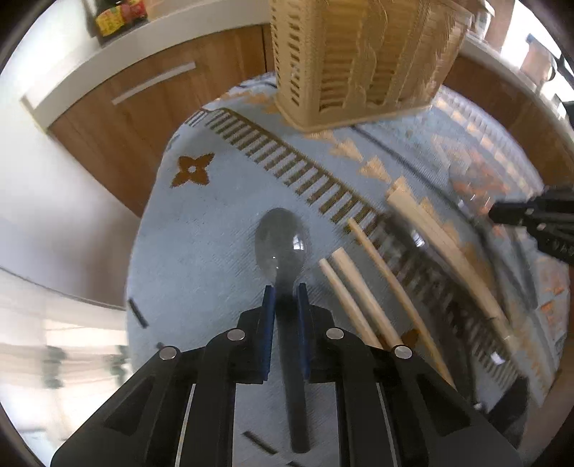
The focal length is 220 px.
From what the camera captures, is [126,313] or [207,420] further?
[126,313]

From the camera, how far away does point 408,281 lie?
129 mm

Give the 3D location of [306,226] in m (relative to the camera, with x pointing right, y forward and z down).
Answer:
(0.013, 0.143, -0.008)

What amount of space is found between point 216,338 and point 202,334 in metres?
0.057

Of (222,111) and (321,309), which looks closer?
(321,309)

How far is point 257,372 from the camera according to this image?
6.6cm

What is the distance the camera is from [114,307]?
1.017 ft

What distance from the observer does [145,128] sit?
0.949 ft

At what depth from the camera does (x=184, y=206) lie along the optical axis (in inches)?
5.94

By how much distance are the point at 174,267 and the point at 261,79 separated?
240 millimetres

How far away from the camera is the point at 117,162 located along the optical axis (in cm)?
32.4

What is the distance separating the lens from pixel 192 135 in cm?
17.9

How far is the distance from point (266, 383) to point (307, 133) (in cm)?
18.7

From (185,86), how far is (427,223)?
14.14 inches

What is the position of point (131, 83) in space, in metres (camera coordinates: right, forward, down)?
(-0.228, 0.201, -0.227)

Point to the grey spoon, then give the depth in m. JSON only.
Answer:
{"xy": [283, 244], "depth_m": 0.138}

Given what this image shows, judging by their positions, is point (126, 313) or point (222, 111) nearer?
point (126, 313)

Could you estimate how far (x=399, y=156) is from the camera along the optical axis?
0.536 ft
